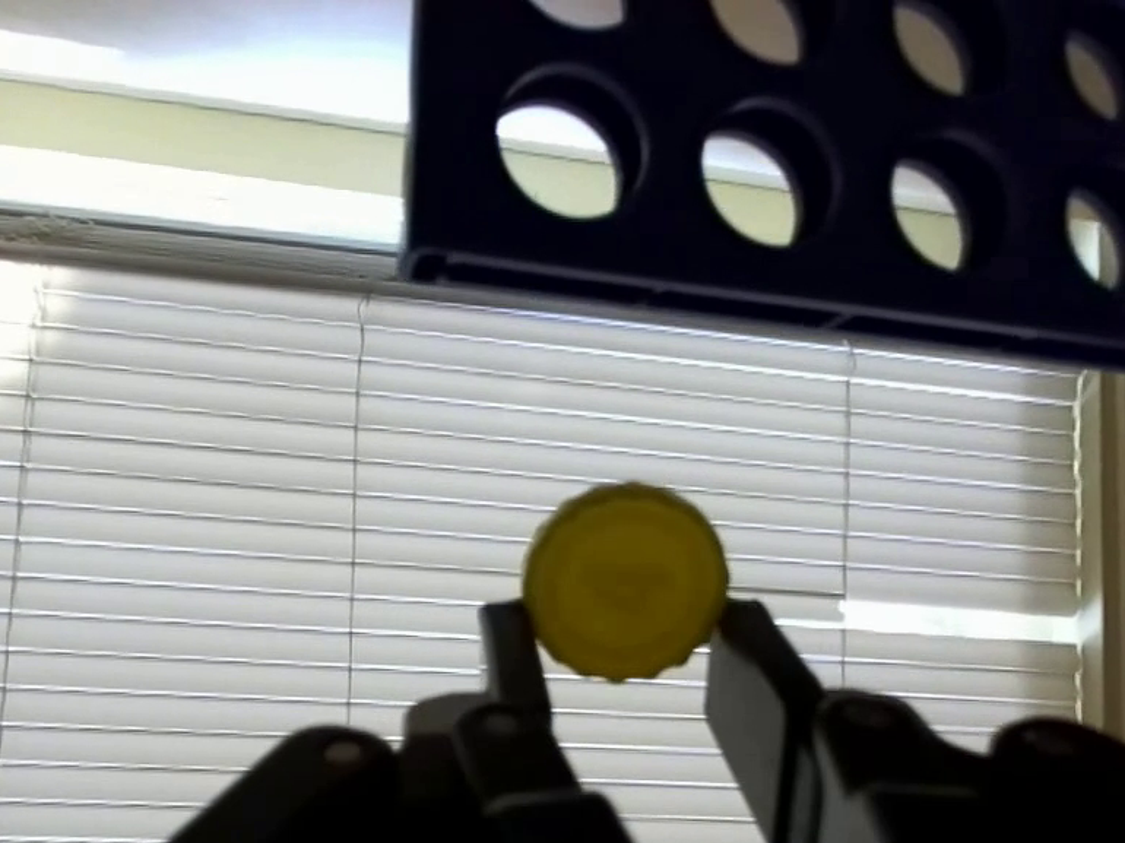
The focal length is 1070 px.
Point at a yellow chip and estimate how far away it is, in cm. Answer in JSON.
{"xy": [626, 582], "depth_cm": 15.7}
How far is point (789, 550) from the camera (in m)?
0.694
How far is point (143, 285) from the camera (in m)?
0.634
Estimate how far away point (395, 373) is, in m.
0.658
